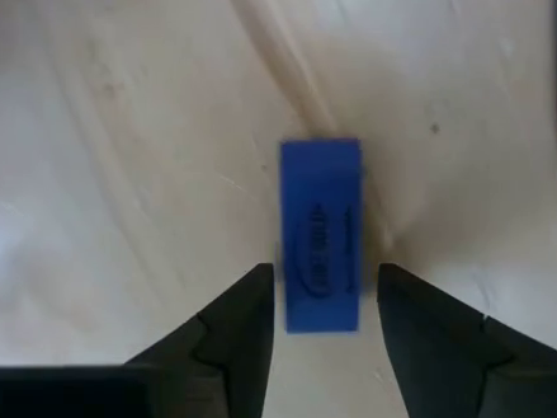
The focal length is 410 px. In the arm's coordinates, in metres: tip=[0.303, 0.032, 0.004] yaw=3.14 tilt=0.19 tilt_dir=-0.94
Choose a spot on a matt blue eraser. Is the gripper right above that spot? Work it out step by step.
Matt blue eraser: at (322, 235)
Going straight down, the gripper lands at: (328, 281)
Error right in the image ~ -0.002 m
Error up in the image ~ 0.013 m
Image right, in the arm's axes = (cos(yaw), sin(yaw)) = (cos(3.14), sin(3.14)) = (-1.000, 0.002)
Image up, in the arm's axes = (-sin(yaw), cos(yaw)) = (-0.002, -1.000)
Move = error right * image right + error up * image up = -0.002 * (-1.000, 0.002) + 0.013 * (-0.002, -1.000) = (0.002, -0.013) m
New position = tip + move = (0.303, 0.032) + (0.002, -0.013) = (0.305, 0.019) m
Length of the move = sqrt(0.002**2 + (-0.013)**2) = 0.013 m
Lined up (within 0.02 m)? 0.013 < 0.02, so yes
